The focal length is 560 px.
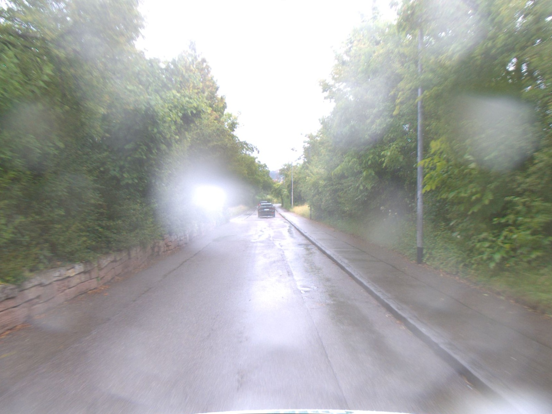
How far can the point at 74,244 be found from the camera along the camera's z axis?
30.7 feet

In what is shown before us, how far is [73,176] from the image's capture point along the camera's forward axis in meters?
9.79

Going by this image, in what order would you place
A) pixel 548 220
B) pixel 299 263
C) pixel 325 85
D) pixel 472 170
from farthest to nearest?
pixel 325 85, pixel 299 263, pixel 472 170, pixel 548 220

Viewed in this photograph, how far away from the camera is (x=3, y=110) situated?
6677 millimetres

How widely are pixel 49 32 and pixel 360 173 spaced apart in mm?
13690

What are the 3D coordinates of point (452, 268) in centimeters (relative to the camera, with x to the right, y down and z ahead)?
(343, 115, 1081)

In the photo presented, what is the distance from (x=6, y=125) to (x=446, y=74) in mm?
7004

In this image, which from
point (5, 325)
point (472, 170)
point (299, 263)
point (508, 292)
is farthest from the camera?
point (299, 263)

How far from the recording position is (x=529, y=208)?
855cm

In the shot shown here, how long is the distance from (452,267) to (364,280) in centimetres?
174

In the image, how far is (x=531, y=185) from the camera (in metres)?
8.26

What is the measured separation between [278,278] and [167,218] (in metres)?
5.55

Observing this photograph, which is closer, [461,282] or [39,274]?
[39,274]

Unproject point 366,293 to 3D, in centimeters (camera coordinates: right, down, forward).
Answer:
(161, 145, 985)

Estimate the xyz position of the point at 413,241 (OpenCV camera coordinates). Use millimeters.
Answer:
(3354, 805, 13525)

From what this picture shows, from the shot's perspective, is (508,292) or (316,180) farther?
(316,180)

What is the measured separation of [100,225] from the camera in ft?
33.8

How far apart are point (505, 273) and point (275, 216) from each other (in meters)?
47.2

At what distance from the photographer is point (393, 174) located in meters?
17.5

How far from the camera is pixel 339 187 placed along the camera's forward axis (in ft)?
87.7

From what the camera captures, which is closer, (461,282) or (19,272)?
(19,272)

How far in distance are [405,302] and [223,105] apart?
20082mm

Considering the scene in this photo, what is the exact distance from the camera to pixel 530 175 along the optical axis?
844 centimetres
